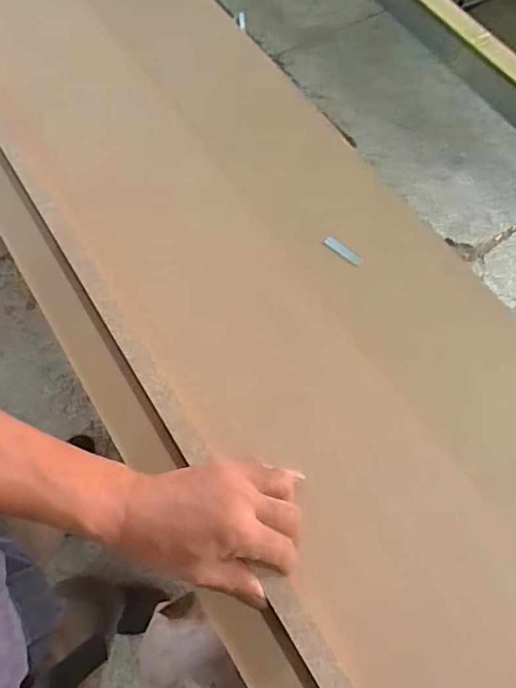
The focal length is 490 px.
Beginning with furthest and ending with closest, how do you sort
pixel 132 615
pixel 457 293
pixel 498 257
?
1. pixel 498 257
2. pixel 132 615
3. pixel 457 293

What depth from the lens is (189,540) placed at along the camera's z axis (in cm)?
33.3

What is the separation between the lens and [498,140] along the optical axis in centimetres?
184.8

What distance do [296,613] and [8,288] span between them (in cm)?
148.8

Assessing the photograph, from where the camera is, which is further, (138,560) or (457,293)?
(457,293)

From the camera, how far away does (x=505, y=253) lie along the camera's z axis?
170.0 centimetres

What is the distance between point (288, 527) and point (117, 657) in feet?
3.512

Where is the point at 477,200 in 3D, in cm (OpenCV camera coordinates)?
(80.1, -52.3, 176.0)

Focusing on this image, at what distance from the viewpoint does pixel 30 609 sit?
1.507ft

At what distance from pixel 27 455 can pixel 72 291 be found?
0.238 meters

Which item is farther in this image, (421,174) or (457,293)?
(421,174)

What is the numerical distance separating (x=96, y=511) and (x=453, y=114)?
205.2cm

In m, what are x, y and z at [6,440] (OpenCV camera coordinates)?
(-0.159, 0.061, 0.309)

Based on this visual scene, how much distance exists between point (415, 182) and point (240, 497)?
1.715 metres

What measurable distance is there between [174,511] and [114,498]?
4.3 centimetres

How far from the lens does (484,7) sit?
217.7cm

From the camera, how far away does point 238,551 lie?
0.338 m

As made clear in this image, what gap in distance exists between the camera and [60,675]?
1.440 ft

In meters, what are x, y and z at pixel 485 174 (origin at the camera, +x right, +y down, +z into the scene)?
(0.843, -0.629, 1.789)

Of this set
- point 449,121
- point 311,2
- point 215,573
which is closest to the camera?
point 215,573

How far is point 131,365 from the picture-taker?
44.3cm

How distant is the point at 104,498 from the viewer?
33.6 cm

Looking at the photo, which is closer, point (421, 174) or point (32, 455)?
point (32, 455)
